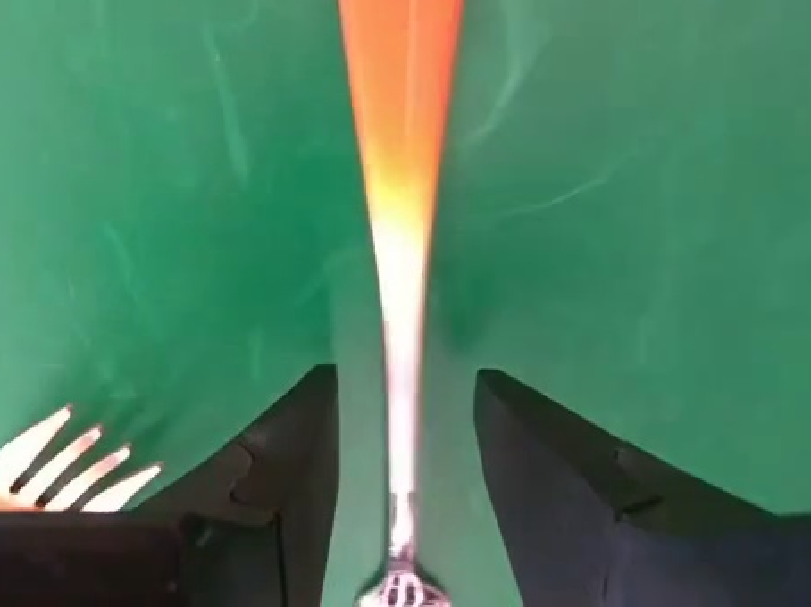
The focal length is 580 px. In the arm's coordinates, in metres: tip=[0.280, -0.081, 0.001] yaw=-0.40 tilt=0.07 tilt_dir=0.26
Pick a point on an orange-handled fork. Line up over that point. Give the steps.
Orange-handled fork: at (395, 270)
Spot straight below the gripper: (405, 376)
Error right in the picture: about -0.003 m
Error up in the picture: about 0.023 m
Picture right, in the arm's axes = (cos(yaw), sin(yaw)) = (cos(-0.40), sin(-0.40)) = (0.921, -0.389)
Picture up, in the arm's axes = (-sin(yaw), cos(yaw)) = (0.389, 0.921)
Move = error right * picture right + error up * picture up = -0.003 * (0.921, -0.389) + 0.023 * (0.389, 0.921) = (0.006, 0.022) m
New position = tip + move = (0.280, -0.081) + (0.006, 0.022) = (0.286, -0.059) m
Distance to move = sqrt(0.006^2 + 0.022^2) = 0.023 m
Lined up before the move (within 0.02 m)? 0.023 >= 0.02, so no
